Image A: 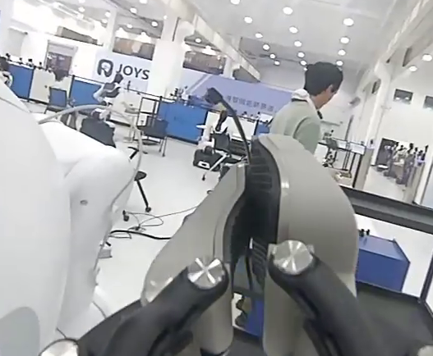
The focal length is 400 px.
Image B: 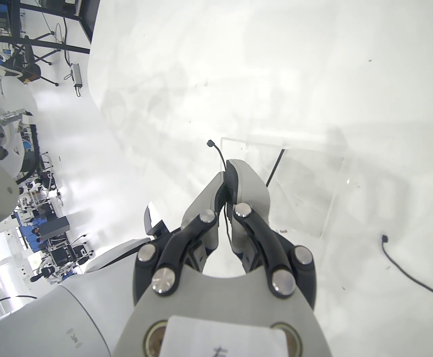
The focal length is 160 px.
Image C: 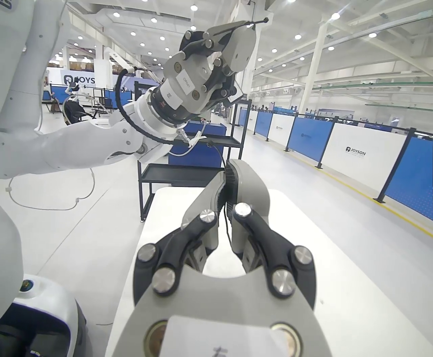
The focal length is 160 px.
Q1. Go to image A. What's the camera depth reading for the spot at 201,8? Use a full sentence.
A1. The picture puts the spot at 201,8 at a depth of 21.2 feet.

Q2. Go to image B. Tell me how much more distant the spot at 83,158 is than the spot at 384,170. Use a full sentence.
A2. Behind the spot at 384,170, at a greater camera distance, sits the spot at 83,158, by 6.7 feet.

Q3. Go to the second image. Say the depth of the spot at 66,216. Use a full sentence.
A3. The z-distance from the camera to the spot at 66,216 is 11.4 feet.

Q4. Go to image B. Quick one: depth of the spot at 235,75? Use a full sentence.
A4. By my estimate, the spot at 235,75 is 0.5 feet from the camera.

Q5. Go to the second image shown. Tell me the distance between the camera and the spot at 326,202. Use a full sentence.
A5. The picture puts the spot at 326,202 at a depth of 0.5 feet.

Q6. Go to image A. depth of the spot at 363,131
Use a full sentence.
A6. The z-distance from the camera to the spot at 363,131 is 20.4 feet.

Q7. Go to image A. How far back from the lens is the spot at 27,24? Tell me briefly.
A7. The spot at 27,24 sits 19.7 feet from the camera.

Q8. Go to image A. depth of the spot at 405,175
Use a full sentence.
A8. The z-distance from the camera to the spot at 405,175 is 19.2 feet.

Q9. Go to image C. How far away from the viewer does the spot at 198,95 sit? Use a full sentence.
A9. The camera sees the spot at 198,95 at a depth of 0.7 feet.

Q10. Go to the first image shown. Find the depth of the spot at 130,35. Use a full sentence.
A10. Measured from the camera, the spot at 130,35 is 20.3 feet away.

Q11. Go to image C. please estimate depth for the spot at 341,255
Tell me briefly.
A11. The camera depth at the spot at 341,255 is 1.5 feet.

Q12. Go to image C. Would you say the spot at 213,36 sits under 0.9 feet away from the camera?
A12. Yes.

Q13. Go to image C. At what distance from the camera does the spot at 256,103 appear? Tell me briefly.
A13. The camera depth at the spot at 256,103 is 21.6 feet.

